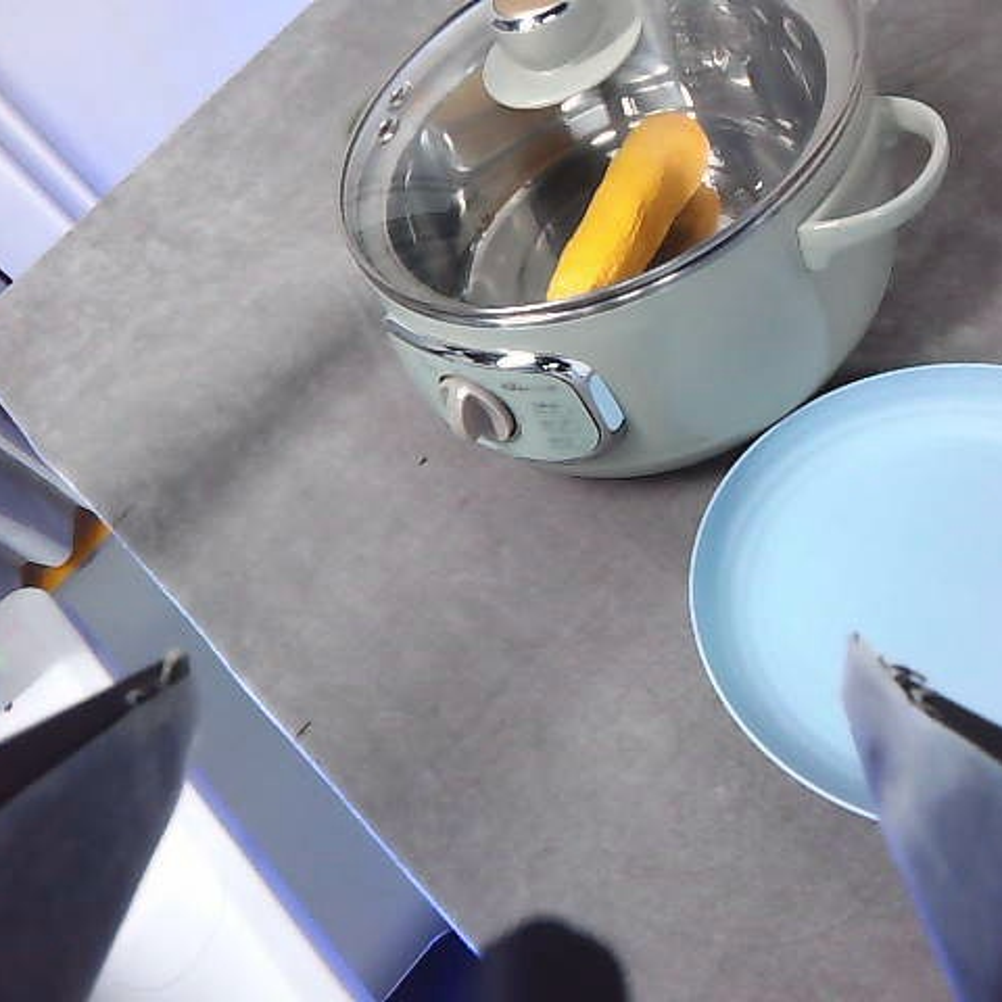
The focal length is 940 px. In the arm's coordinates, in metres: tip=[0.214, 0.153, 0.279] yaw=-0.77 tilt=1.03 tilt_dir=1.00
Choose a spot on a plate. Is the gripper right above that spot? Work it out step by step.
Plate: pixel (952, 585)
Where the gripper would land: (756, 984)
Error right in the picture ≈ 0.099 m
Error up in the picture ≈ 0.139 m
Picture right, in the arm's axes = (cos(yaw), sin(yaw)) = (cos(-0.77), sin(-0.77)) = (0.718, -0.696)
Picture up, in the arm's axes = (-sin(yaw), cos(yaw)) = (0.696, 0.718)
Move = error right × picture right + error up × picture up = 0.099 × (0.718, -0.696) + 0.139 × (0.696, 0.718) = (0.168, 0.031) m
New position = tip + move = (0.214, 0.153) + (0.168, 0.031) = (0.382, 0.184) m
Distance to move = √(0.168² + 0.031²) = 0.171 m
Lined up (within 0.02 m)? 0.171 ≥ 0.02, so no
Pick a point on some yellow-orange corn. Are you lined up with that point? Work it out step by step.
Yellow-orange corn: pixel (629, 209)
Where the gripper would land: (756, 984)
Error right in the picture ≈ -0.004 m
Error up in the picture ≈ 0.313 m
Picture right, in the arm's axes = (cos(yaw), sin(yaw)) = (cos(-0.77), sin(-0.77)) = (0.718, -0.696)
Picture up, in the arm's axes = (-sin(yaw), cos(yaw)) = (0.696, 0.718)
Move = error right × picture right + error up × picture up = -0.004 × (0.718, -0.696) + 0.313 × (0.696, 0.718) = (0.215, 0.228) m
New position = tip + move = (0.214, 0.153) + (0.215, 0.228) = (0.429, 0.381) m
Distance to move = √(0.215² + 0.228²) = 0.313 m
Lined up (within 0.02 m)? 0.313 ≥ 0.02, so no
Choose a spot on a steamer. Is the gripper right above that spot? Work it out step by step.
Steamer: pixel (679, 355)
Where the gripper would land: (756, 984)
Error right in the picture ≈ 0.010 m (measured in the arm's xy plane; from this camera angle, the point appears left of the landing spot)
Error up in the picture ≈ 0.212 m
Picture right, in the arm's axes = (cos(yaw), sin(yaw)) = (cos(-0.77), sin(-0.77)) = (0.718, -0.696)
Picture up, in the arm's axes = (-sin(yaw), cos(yaw)) = (0.696, 0.718)
Move = error right × picture right + error up × picture up = 0.010 × (0.718, -0.696) + 0.212 × (0.696, 0.718) = (0.155, 0.145) m
New position = tip + move = (0.214, 0.153) + (0.155, 0.145) = (0.369, 0.298) m
Distance to move = √(0.155² + 0.145²) = 0.212 m
Lined up (within 0.02 m)? 0.212 ≥ 0.02, so no
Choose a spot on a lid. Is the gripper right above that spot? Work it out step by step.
Lid: pixel (679, 86)
Where the gripper would land: (756, 984)
Error right in the picture ≈ 0.027 m (measured in the arm's xy plane; from this camera angle, the point appears left of the landing spot)
Error up in the picture ≈ 0.391 m
Picture right, in the arm's axes = (cos(yaw), sin(yaw)) = (cos(-0.77), sin(-0.77)) = (0.718, -0.696)
Picture up, in the arm's axes = (-sin(yaw), cos(yaw)) = (0.696, 0.718)
Move = error right × picture right + error up × picture up = 0.027 × (0.718, -0.696) + 0.391 × (0.696, 0.718) = (0.292, 0.262) m
New position = tip + move = (0.214, 0.153) + (0.292, 0.262) = (0.506, 0.415) m
Distance to move = √(0.292² + 0.262²) = 0.392 m
Lined up (within 0.02 m)? 0.392 ≥ 0.02, so no
